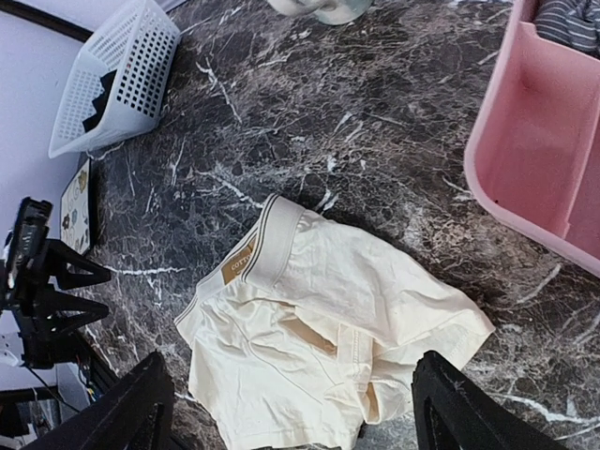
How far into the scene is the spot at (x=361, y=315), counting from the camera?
About 22.4cm

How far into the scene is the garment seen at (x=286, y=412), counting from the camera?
About 27.5cm

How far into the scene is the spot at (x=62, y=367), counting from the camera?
About 65.7cm

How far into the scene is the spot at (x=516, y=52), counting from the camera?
About 13.9cm

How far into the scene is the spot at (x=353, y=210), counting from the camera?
About 26.4cm

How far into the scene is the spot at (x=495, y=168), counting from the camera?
About 19.5cm

